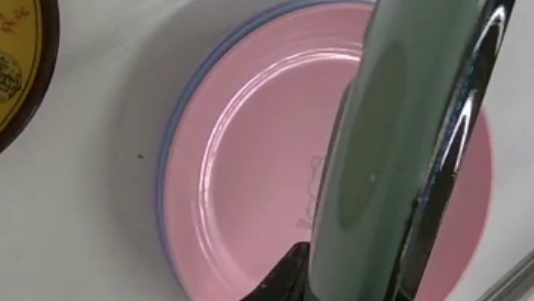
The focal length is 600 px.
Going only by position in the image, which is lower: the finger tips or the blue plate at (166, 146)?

The finger tips

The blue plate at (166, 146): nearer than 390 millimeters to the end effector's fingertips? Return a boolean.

True

